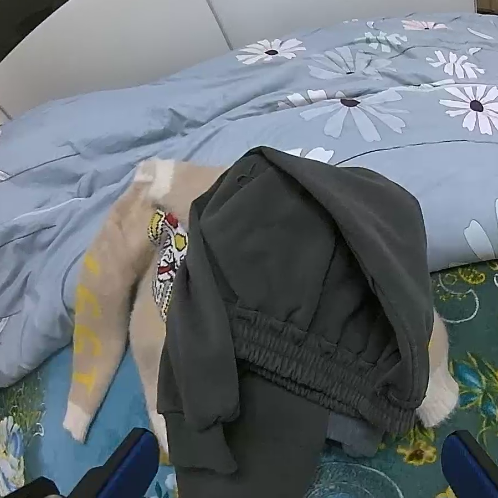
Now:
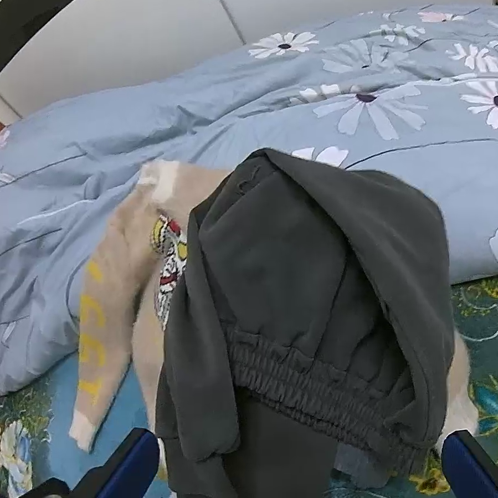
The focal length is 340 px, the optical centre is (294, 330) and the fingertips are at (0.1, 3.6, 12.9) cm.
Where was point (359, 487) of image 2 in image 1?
[351, 457]
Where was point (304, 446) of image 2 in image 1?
[299, 416]
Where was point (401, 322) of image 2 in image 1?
[386, 294]
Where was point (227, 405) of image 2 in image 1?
[229, 373]
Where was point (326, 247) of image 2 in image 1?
[318, 233]
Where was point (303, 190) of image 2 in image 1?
[297, 182]
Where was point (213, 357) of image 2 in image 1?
[216, 329]
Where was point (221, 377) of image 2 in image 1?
[223, 347]
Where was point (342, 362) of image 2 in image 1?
[333, 335]
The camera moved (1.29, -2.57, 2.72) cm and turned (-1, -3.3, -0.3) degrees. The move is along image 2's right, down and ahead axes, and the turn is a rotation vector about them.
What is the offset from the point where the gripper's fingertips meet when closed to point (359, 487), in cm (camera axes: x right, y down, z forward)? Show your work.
Match in image 1: (351, 457)
Lens distortion: too large to triangulate
Depth ≈ 30.2 cm
Right of the camera ≈ 6.3 cm
Down from the camera ≈ 15.4 cm
From the fingertips = (right, down, depth) - fingertips = (6.3, 15.4, 30.2) - (0.1, 3.6, 12.9) = (6.2, 11.8, 17.3) cm
Between the fingers? no
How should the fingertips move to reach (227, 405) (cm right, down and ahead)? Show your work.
Match in image 1: (229, 373)
Lens distortion: small
With the camera's turn undone = (229, 373) rotated by (1, 3.3, 0.3) degrees = (249, 366)
Parallax in y = 366 - 405 = -39 px
Pixels from centre = 366 - 330 = 36 px
Depth = (focal length * move down - pixels from centre * move ahead) / parallax = (340 * (-2.57) - 36 * 2.72) / (-39) = (-873.8 - 97.92) / (-39) = -971.72 / (-39) = 24.9 cm
Right of the camera ≈ -5.0 cm
Down from the camera ≈ 5.7 cm
From the fingertips = (right, down, depth) - fingertips = (-5.0, 5.7, 24.9) - (0.1, 3.6, 12.9) = (-5.1, 2.1, 12.0) cm
Between the fingers? no
